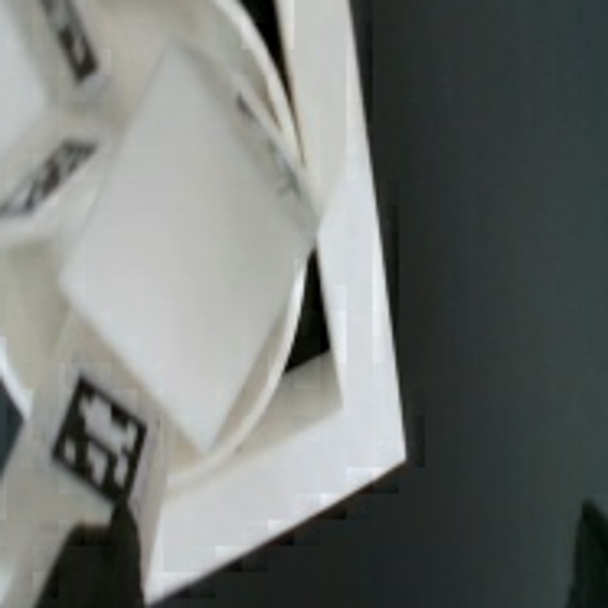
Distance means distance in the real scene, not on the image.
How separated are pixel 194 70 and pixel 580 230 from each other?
17.9 cm

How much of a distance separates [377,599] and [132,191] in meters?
0.18

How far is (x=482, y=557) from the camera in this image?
0.24 m

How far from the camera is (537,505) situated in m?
0.24

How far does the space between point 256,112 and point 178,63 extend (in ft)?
0.14

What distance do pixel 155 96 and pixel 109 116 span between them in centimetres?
4.6

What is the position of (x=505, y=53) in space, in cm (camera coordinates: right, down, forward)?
(7.7, -5.4, 19.5)

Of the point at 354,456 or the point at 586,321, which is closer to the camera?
the point at 354,456

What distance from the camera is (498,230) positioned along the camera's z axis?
0.21 meters

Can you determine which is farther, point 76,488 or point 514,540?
point 514,540

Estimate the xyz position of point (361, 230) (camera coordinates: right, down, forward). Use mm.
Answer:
(19, -14, 171)

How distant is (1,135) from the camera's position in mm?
95

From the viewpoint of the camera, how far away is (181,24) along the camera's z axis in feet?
0.57

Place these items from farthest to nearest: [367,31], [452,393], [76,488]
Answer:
[452,393]
[367,31]
[76,488]

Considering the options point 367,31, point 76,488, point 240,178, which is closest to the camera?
point 240,178

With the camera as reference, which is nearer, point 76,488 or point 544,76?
point 76,488

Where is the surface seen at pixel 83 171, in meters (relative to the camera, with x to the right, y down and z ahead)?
(-0.061, -0.021, 0.146)

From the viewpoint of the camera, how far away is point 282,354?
17.7cm

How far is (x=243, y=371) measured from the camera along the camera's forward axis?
10.9cm

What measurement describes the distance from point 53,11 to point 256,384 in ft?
0.30

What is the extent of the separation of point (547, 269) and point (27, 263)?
200 millimetres

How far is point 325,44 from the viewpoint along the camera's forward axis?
0.16 metres

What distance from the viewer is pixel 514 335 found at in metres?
0.22
